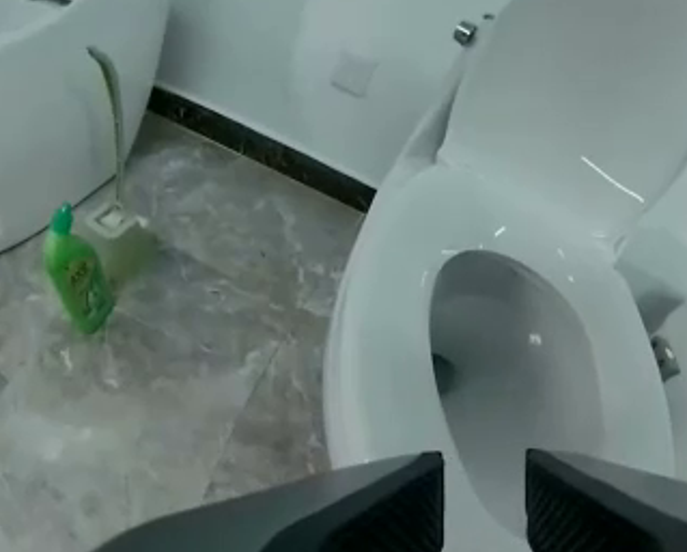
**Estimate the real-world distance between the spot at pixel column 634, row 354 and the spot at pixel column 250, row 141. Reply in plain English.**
Taking depth into account, the spot at pixel column 634, row 354 and the spot at pixel column 250, row 141 are 104.9 centimeters apart.

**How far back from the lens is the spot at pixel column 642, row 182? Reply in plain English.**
The spot at pixel column 642, row 182 appears at a camera distance of 32.3 centimeters.

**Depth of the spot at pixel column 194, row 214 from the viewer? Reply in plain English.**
The camera is separated from the spot at pixel column 194, row 214 by 81.9 centimeters.

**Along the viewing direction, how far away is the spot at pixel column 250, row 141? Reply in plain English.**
The spot at pixel column 250, row 141 sits 97.6 centimeters from the camera.

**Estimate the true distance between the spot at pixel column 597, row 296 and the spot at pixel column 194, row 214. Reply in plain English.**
The straight-line distance between the spot at pixel column 597, row 296 and the spot at pixel column 194, row 214 is 85.2 centimeters.

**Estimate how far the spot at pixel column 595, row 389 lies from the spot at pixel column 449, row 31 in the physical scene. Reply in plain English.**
The real-world distance between the spot at pixel column 449, row 31 and the spot at pixel column 595, row 389 is approximately 73.4 centimeters.

